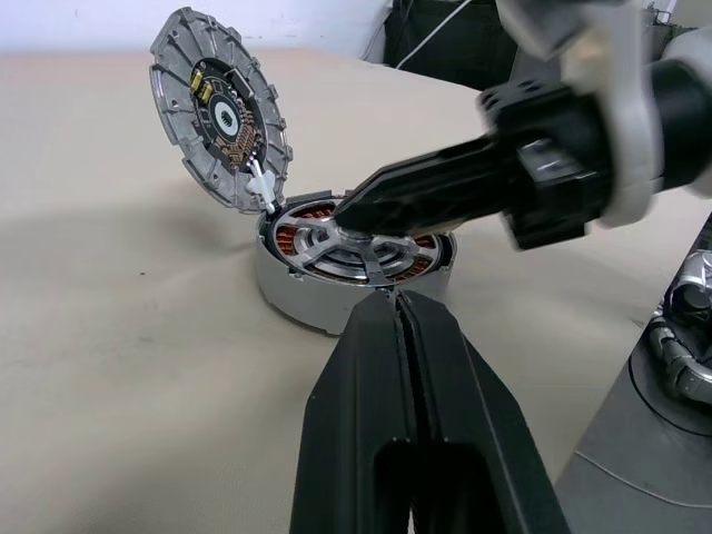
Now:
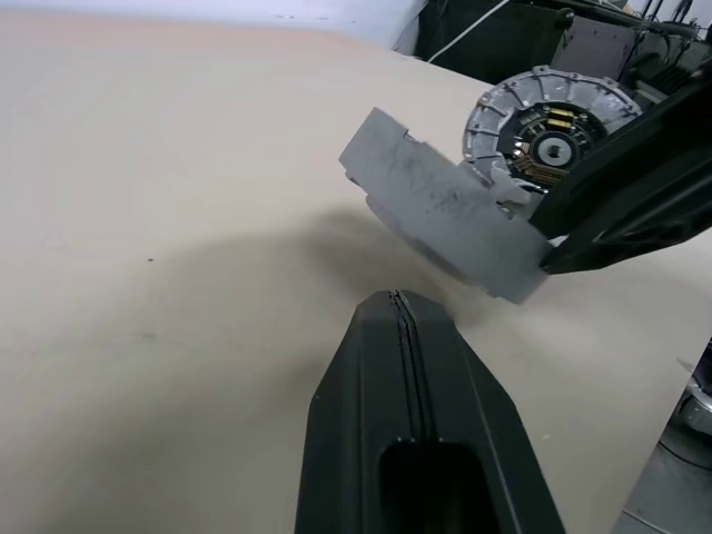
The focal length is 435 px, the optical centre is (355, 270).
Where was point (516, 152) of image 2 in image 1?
moved
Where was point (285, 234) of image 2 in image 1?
hidden
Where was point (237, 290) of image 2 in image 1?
[225, 295]
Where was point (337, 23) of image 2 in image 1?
[305, 39]
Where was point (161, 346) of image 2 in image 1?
[160, 348]
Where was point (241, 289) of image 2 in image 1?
[229, 294]
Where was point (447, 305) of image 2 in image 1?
hidden
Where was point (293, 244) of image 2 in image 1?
hidden
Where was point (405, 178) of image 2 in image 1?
moved
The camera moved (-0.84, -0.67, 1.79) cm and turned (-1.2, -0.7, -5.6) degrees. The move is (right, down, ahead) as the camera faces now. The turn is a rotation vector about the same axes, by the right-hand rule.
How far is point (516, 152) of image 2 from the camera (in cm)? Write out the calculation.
In image 1: it moved, so can't triangulate
Depth ≈ 17.4 cm
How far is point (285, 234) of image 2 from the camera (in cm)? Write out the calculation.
In image 1: hidden, so can't triangulate
Depth ≈ 21.8 cm
